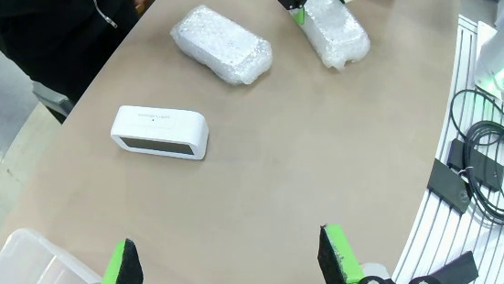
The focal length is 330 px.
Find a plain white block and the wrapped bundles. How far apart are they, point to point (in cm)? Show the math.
Plain white block: at (161, 132), depth ≈ 44.9 cm
Wrapped bundles: at (222, 46), depth ≈ 50.6 cm
Offset in the image plane ≈ 16.3 cm
Depth offset = 50.6 - 44.9 = 5.7 cm
Total distance = √(offset in the image plane² + depth offset²) = √(16.3² + 5.7²) = 17.3 cm
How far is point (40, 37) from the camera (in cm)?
57.5
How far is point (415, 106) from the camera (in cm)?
47.1
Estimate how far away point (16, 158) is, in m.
1.633
